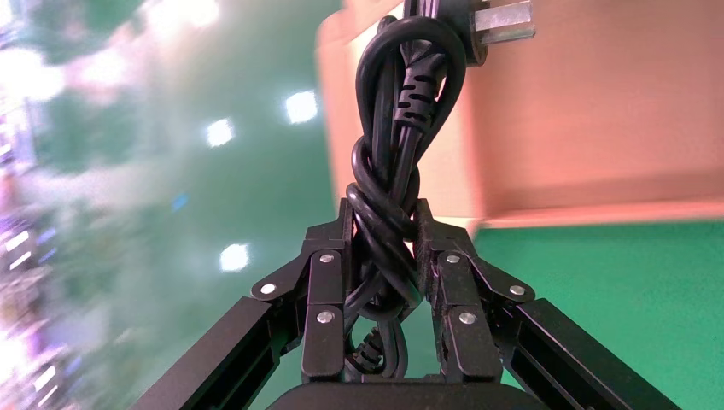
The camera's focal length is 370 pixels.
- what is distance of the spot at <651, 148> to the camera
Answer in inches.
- 11.8 in.
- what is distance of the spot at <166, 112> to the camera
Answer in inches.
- 32.2 in.
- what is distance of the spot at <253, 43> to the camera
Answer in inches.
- 23.1 in.
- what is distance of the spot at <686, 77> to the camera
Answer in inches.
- 10.9 in.
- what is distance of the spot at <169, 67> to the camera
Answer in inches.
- 30.6 in.
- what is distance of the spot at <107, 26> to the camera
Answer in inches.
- 37.3 in.
